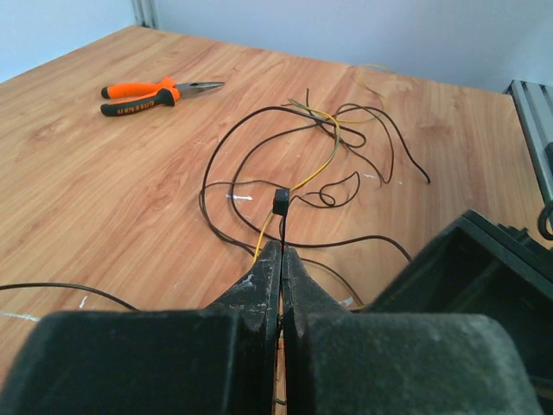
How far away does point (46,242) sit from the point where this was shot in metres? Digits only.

0.280

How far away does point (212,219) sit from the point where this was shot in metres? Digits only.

0.308

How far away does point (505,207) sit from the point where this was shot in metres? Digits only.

0.340

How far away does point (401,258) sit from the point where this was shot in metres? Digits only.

0.288

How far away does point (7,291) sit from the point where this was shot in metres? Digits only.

0.246

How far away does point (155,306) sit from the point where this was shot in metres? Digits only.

0.245

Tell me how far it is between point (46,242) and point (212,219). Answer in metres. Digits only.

0.138

